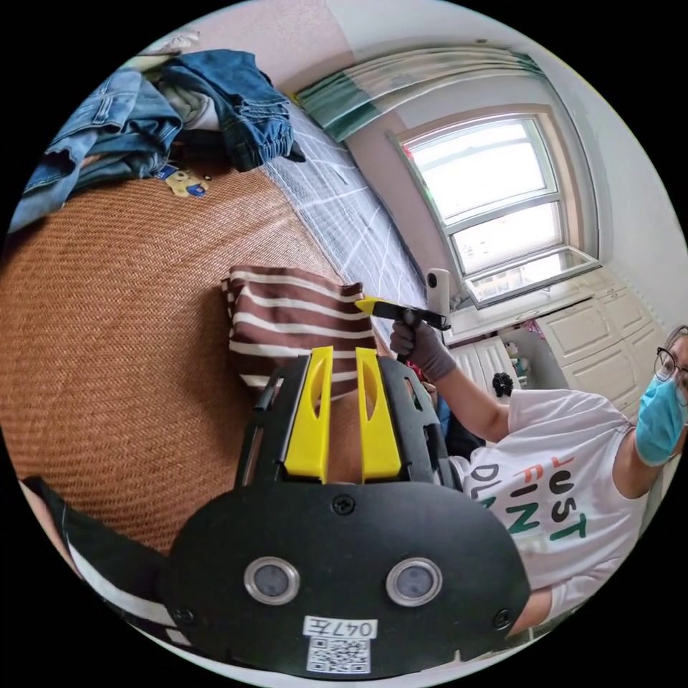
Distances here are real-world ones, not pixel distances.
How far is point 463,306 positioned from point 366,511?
3.234m

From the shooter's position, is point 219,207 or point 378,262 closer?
point 219,207

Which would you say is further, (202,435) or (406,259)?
(406,259)

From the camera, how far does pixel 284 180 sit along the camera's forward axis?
469mm

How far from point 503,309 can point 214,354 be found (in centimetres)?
280.0

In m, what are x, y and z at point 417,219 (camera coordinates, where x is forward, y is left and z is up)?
(2.062, -0.865, 1.559)

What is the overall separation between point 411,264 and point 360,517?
275.8 centimetres

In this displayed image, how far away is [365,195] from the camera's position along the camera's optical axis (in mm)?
1469

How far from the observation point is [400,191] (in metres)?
1.833

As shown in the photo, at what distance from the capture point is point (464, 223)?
2.113 meters

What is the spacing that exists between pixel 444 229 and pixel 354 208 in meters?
1.764

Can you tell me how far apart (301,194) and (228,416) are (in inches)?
26.39

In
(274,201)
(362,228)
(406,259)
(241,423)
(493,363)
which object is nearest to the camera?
(241,423)

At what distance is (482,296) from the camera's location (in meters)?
2.356

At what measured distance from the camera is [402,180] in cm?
172.9

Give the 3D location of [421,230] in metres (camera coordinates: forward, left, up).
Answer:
(2.159, -0.934, 1.468)

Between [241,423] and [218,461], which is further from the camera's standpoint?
[241,423]

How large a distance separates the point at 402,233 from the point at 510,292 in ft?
5.206

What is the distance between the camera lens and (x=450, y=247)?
2.269 m

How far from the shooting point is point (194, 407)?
194 mm

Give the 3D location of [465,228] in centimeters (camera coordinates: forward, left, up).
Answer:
(217.0, -162.6, 162.3)

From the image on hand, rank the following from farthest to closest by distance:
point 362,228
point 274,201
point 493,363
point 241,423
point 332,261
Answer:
point 493,363 > point 362,228 > point 332,261 > point 274,201 > point 241,423

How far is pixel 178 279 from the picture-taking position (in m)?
0.206
